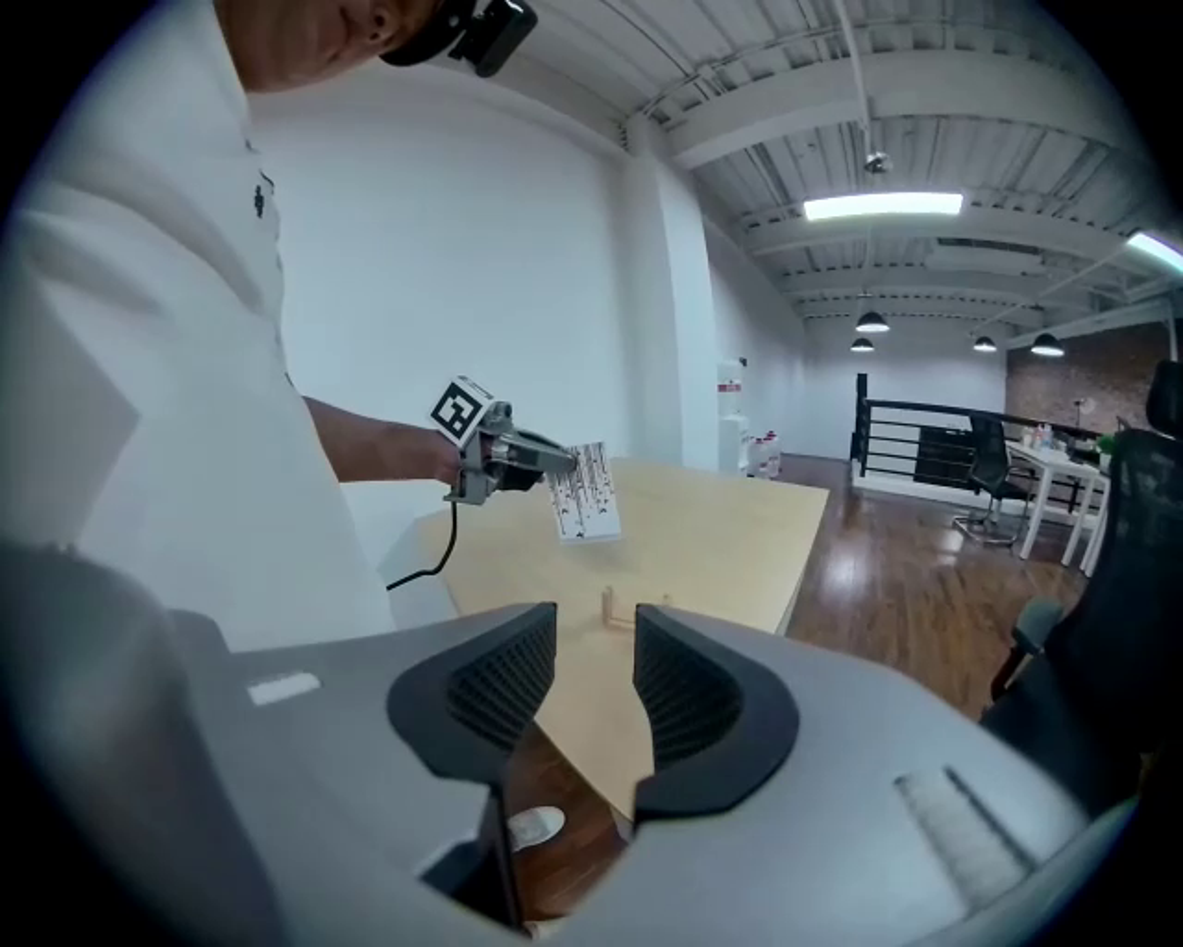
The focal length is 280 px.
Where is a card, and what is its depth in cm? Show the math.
Position in the image: (586, 492)
Edges: (572, 446), (591, 540)
Apparent size = sqrt((591 - 572)^2 + (540 - 446)^2) = 96 px
Actual size: about 12.7 cm
Depth = focal length * actual size / apparent size = 280 * 12.7 / 96 = 37.0 cm
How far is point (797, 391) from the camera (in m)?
4.301
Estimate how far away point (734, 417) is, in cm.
198.7
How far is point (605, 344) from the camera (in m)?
1.332
